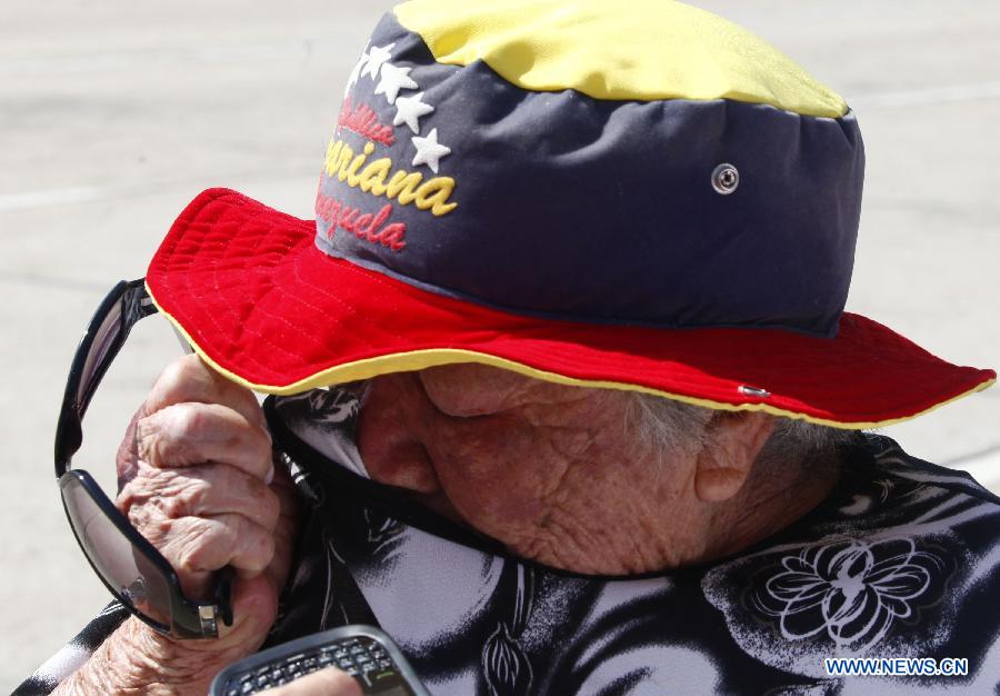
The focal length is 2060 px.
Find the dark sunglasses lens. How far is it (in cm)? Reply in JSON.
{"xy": [117, 556], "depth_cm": 79.6}
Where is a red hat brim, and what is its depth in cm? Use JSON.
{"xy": [400, 329], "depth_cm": 75.1}
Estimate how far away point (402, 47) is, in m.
0.769
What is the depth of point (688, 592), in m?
0.811
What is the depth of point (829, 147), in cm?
76.2
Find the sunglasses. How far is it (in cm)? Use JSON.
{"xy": [99, 513], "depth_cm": 79.0}
